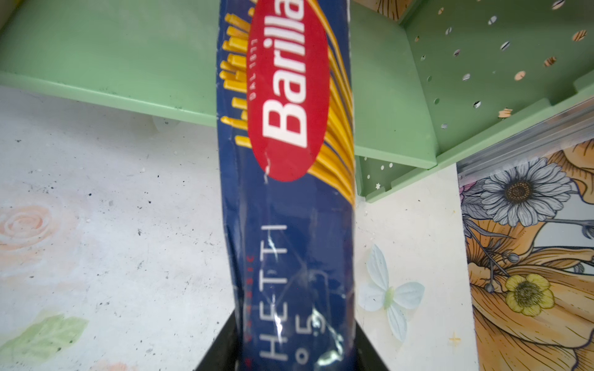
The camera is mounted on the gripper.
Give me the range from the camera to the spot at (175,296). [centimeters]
20.5 cm
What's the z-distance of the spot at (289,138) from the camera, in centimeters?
6.5 cm
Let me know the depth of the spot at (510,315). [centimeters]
34.1 cm
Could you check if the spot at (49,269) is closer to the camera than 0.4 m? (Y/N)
Y
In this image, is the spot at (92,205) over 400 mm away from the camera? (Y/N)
N
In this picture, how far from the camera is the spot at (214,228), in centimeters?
23.7 cm
